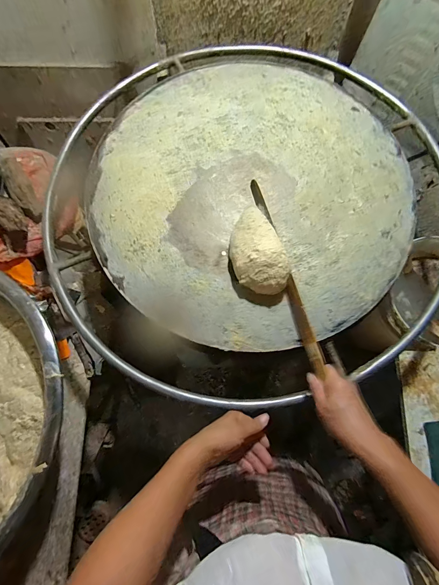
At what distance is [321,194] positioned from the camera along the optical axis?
593 millimetres

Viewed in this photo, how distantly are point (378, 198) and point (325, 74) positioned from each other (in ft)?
1.410

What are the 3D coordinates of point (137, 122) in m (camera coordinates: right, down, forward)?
(-0.173, -0.361, 0.641)

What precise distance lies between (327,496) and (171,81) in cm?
98.7

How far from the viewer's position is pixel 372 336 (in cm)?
78.0

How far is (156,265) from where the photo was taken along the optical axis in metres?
0.555

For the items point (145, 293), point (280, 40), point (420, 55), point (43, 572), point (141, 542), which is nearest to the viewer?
point (141, 542)

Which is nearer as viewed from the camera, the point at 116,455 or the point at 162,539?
the point at 162,539

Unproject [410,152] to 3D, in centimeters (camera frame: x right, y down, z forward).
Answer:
(52.0, -38.2, 82.5)

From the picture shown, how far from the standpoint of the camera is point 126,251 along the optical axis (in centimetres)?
56.2

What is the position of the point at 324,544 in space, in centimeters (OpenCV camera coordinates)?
(10.0, 23.9, 28.7)

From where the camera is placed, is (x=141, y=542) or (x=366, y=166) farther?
(x=366, y=166)

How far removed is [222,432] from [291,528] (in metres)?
0.165

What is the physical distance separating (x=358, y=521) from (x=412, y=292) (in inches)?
29.32

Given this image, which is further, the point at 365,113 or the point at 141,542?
the point at 365,113

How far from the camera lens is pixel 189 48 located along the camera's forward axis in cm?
83.8

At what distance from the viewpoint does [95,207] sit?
584mm

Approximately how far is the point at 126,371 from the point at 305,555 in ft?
1.200

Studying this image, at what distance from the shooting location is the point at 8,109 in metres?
0.991

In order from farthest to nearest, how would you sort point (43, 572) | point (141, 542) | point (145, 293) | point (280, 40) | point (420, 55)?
1. point (280, 40)
2. point (420, 55)
3. point (43, 572)
4. point (145, 293)
5. point (141, 542)

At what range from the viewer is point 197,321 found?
52.5cm

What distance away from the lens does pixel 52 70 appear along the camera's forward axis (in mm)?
891

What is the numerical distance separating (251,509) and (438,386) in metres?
0.480
